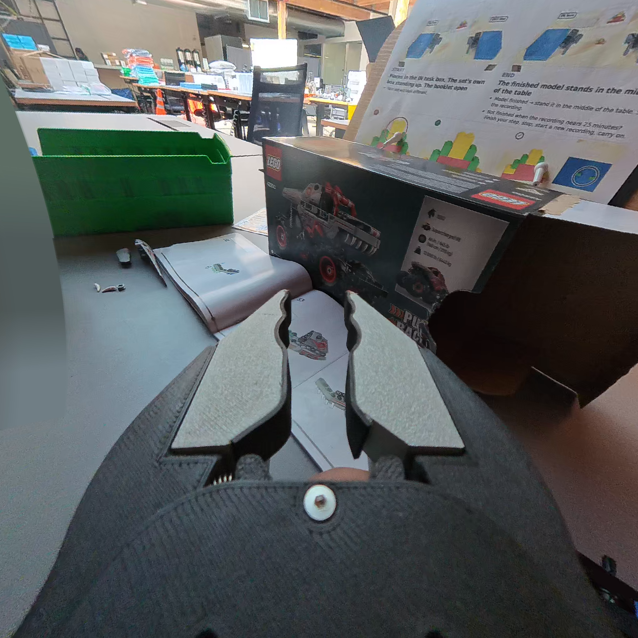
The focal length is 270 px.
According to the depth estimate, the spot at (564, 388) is 23.8cm from the camera.
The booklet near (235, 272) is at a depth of 31.9cm.
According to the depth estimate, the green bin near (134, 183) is 36.3cm from the camera.
